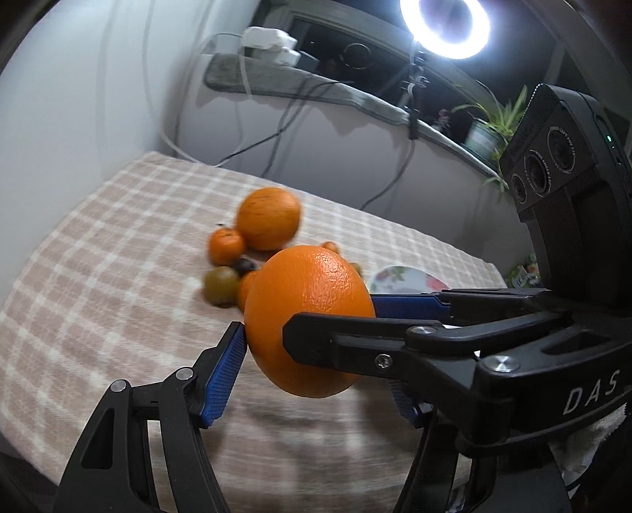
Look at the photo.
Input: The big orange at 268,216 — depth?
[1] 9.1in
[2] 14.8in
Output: 1
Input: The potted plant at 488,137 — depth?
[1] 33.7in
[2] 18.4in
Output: 2
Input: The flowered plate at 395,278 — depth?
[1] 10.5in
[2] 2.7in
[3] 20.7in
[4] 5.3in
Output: 1
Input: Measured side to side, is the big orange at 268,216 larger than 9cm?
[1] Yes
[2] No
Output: 2
